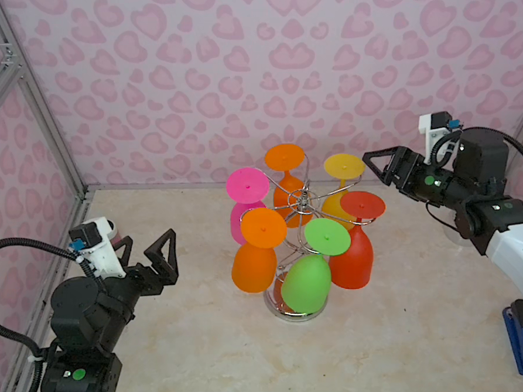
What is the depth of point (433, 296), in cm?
100.4
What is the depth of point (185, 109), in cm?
108.1
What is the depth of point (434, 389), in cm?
87.1
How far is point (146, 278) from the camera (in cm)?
63.3
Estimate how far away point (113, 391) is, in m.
0.57
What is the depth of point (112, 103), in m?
1.06
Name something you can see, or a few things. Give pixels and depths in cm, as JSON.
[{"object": "blue stapler", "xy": [516, 316], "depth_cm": 92.6}, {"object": "magenta plastic wine glass", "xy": [247, 187], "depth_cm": 76.7}]
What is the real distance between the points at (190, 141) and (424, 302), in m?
0.70
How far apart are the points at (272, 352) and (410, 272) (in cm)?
39.0
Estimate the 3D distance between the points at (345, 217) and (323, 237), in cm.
6.0
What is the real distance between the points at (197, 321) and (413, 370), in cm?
47.2
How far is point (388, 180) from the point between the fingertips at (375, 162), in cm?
9.5
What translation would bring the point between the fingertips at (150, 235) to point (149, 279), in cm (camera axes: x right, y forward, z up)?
2.0, -8.1, -6.2
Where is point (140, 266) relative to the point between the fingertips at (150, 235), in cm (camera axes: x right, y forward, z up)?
1.1, -9.8, -4.2
